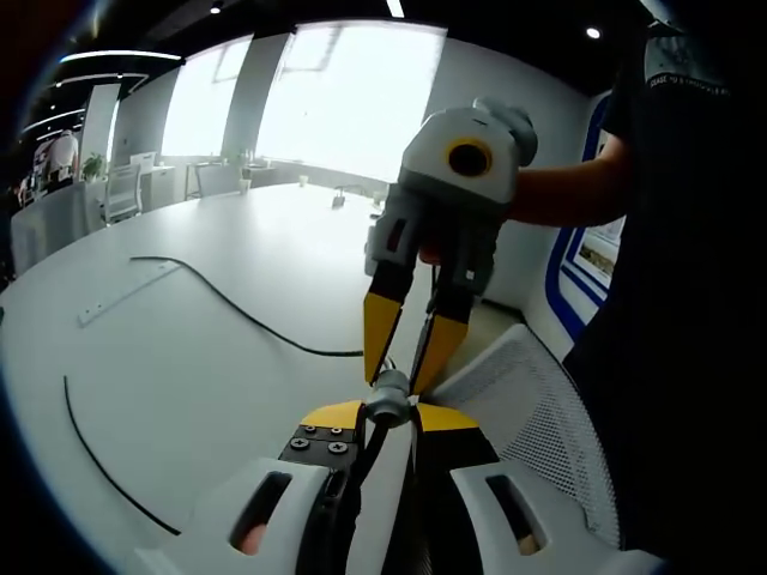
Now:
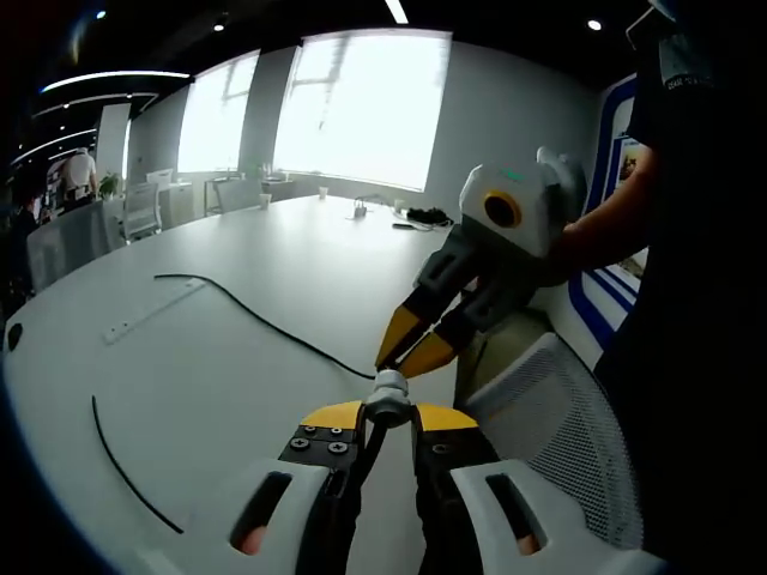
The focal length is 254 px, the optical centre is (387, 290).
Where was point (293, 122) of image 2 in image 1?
[279, 109]
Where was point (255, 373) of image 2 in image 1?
[223, 355]
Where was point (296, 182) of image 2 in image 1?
[277, 170]
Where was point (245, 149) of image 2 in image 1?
[229, 134]
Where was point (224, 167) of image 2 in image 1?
[208, 152]
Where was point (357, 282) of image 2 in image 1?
[330, 269]
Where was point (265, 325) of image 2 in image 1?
[235, 308]
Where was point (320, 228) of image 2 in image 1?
[297, 215]
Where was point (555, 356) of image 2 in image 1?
[524, 348]
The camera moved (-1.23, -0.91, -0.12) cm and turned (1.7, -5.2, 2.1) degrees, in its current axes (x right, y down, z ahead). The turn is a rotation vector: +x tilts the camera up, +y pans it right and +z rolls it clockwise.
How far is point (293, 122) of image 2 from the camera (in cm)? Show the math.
In image 1: (279, 109)
Lens distortion: too large to triangulate
Depth ≈ 242.2 cm
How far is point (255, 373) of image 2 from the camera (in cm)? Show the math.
In image 1: (223, 355)
Lens distortion: too large to triangulate
Depth ≈ 32.1 cm
